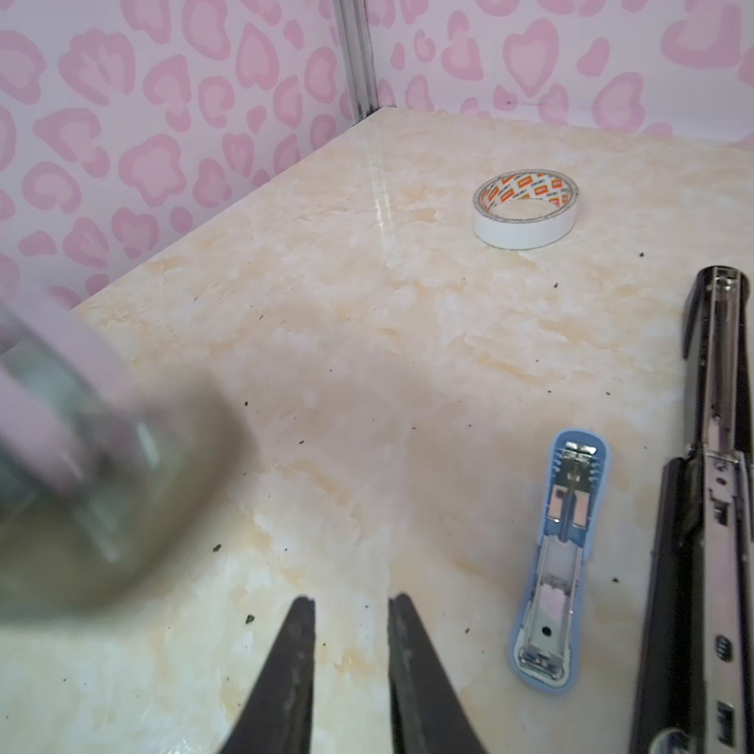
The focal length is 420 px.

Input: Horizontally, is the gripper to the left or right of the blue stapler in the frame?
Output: Left
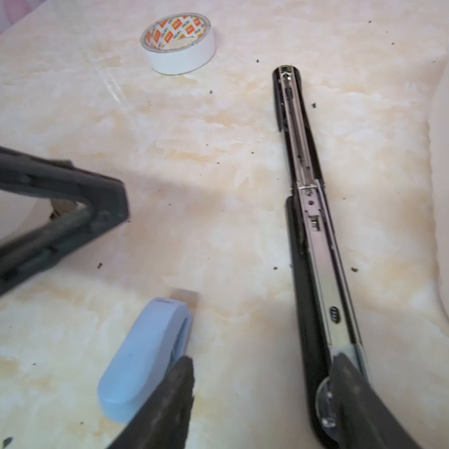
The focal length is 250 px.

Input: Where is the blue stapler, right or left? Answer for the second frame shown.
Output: Left
